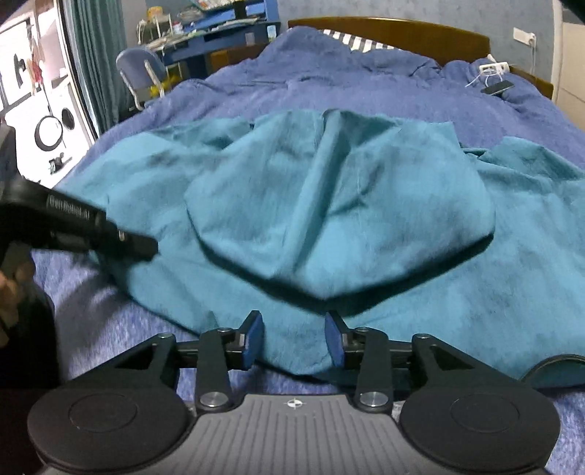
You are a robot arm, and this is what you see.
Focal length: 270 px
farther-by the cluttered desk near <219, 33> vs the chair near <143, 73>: 23 centimeters
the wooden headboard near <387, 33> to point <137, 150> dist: 186 centimeters
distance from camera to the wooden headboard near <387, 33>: 129 centimeters
